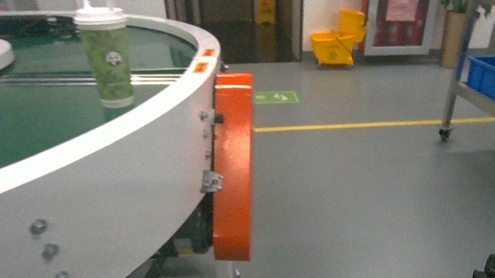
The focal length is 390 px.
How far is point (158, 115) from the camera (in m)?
0.650
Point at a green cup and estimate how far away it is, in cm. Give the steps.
Location: (102, 26)
Edge pixels: (89, 58), (128, 45)
Apparent span = √((128 - 89)² + (58 - 45)²) = 41 px
True span ≈ 7.5 cm
Depth = focal length · true span / apparent span = 390 · 7.5 / 41 = 71.3 cm
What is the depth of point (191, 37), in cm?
123.7
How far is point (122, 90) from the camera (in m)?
0.771
